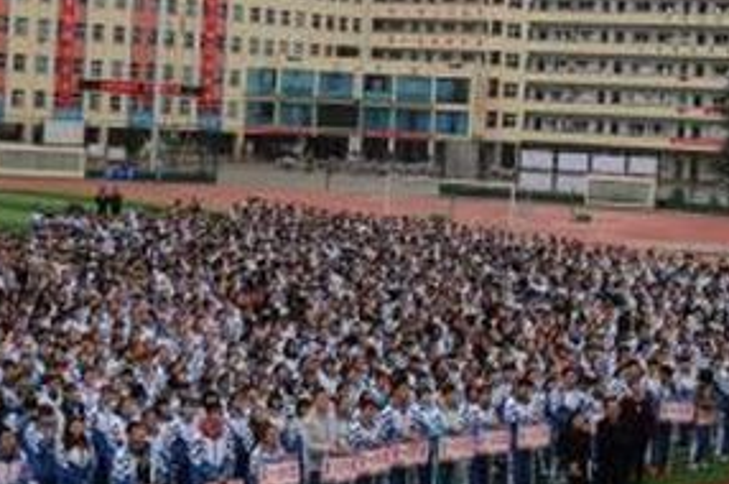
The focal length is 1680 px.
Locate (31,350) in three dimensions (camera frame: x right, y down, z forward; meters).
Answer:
(-3.55, 1.15, 18.07)

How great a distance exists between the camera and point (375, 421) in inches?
632

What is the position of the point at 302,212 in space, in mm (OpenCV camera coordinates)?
(-1452, -685, 39190)

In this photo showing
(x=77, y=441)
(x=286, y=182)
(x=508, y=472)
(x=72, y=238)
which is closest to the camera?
(x=77, y=441)

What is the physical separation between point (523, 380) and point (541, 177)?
55896 mm

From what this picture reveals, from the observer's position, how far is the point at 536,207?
2633 inches

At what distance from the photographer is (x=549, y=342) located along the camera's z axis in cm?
2152

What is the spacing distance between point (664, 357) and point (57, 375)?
807cm

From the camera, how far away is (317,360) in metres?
19.0

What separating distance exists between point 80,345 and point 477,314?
8.67 m

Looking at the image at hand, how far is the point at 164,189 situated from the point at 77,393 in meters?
50.2

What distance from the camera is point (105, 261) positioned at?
2855cm

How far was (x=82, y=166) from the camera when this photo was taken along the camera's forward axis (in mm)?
67682

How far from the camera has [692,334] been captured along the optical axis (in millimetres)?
23643

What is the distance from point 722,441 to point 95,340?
804 cm

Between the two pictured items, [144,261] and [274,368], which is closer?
[274,368]

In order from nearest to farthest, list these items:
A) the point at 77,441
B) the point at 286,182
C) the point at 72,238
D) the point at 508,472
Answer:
the point at 77,441 → the point at 508,472 → the point at 72,238 → the point at 286,182

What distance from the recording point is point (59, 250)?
29.7m

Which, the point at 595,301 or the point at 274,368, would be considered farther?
the point at 595,301

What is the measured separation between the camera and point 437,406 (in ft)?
55.0

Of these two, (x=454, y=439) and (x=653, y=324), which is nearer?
(x=454, y=439)

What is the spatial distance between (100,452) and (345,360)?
4.13 metres

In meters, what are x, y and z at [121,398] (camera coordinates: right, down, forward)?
(-2.20, 1.41, 15.30)
